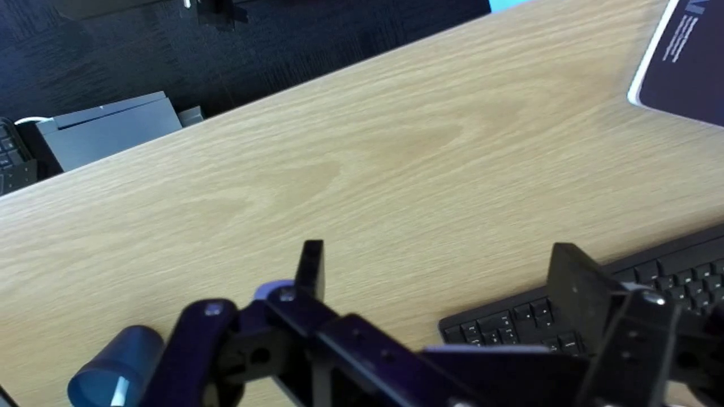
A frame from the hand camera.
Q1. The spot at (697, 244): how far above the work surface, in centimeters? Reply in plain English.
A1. Relative to the work surface, the height of the spot at (697, 244) is 1.7 cm.

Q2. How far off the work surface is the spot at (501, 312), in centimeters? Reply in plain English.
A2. Measured up from the work surface, the spot at (501, 312) is at 1.9 cm.

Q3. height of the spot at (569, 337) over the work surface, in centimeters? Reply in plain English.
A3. Measured up from the work surface, the spot at (569, 337) is at 2.5 cm.

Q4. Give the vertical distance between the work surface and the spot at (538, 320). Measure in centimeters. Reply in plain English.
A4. The spot at (538, 320) is 2.3 cm above the work surface.

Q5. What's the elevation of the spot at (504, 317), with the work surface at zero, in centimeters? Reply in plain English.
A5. Measured up from the work surface, the spot at (504, 317) is at 2.1 cm.

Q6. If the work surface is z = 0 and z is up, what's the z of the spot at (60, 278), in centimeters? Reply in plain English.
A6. Measured up from the work surface, the spot at (60, 278) is at 0.0 cm.

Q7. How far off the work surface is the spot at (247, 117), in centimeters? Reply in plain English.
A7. Relative to the work surface, the height of the spot at (247, 117) is 0.0 cm.

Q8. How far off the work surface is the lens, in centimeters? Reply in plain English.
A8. The camera is 41.1 cm above the work surface.

